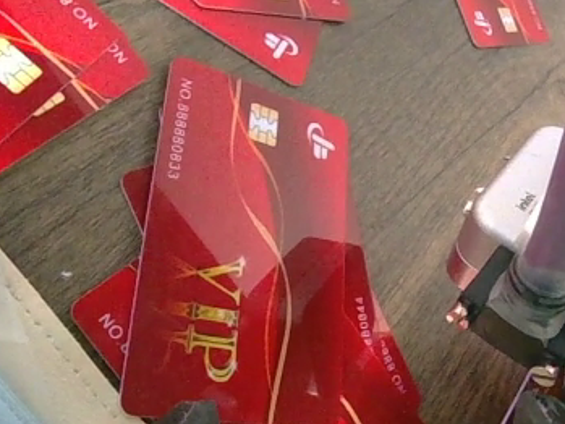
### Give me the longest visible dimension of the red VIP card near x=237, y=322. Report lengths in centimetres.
8 cm.

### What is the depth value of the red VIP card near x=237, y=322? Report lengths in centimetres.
15 cm.

